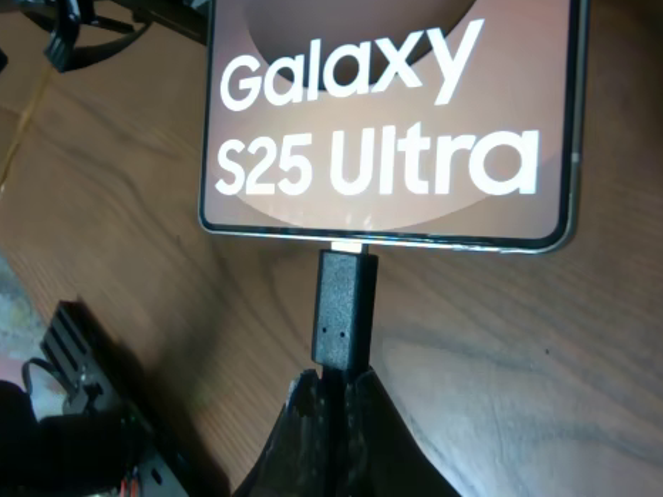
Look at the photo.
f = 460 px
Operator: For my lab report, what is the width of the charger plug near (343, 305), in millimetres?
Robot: 12
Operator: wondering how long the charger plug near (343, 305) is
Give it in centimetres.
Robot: 2.3
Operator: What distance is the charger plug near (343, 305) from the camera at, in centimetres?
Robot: 9.0
